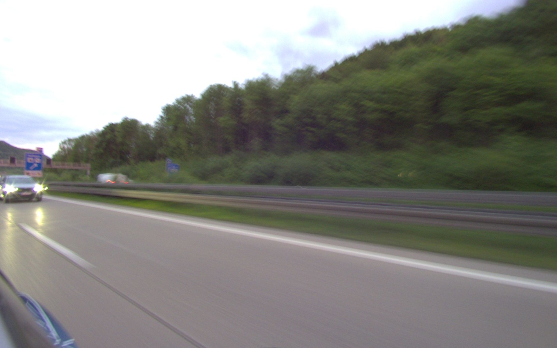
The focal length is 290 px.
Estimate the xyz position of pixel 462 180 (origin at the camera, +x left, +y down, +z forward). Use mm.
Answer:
(-17767, 694, 27252)

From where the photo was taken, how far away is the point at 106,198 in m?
19.2

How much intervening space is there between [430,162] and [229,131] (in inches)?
1642

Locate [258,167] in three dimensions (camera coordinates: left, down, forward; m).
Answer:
(2.36, -0.84, 44.12)

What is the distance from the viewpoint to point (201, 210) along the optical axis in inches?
481

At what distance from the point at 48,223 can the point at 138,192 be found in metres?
5.75

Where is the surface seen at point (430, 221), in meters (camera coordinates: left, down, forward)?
(-3.29, 0.98, 6.09)

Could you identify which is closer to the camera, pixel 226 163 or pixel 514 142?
pixel 514 142

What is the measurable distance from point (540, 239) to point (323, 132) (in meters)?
39.8

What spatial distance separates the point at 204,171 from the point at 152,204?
140ft

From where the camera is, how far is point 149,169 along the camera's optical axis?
75.5 m

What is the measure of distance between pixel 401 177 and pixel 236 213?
83.2ft

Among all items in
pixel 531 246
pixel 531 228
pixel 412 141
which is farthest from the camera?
pixel 412 141

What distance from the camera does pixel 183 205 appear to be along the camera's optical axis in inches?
525

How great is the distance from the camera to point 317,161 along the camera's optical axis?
40575mm

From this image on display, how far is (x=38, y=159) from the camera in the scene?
42.0 metres

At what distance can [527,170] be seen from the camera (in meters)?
24.7

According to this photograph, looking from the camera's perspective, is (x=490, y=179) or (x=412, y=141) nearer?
(x=490, y=179)

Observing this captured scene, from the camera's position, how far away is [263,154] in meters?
53.1

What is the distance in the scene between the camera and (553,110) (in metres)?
27.5

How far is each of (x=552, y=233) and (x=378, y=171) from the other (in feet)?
96.2

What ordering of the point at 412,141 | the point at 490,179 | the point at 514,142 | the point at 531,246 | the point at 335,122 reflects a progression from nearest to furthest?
the point at 531,246, the point at 490,179, the point at 514,142, the point at 412,141, the point at 335,122

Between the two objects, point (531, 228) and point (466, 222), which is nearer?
point (531, 228)
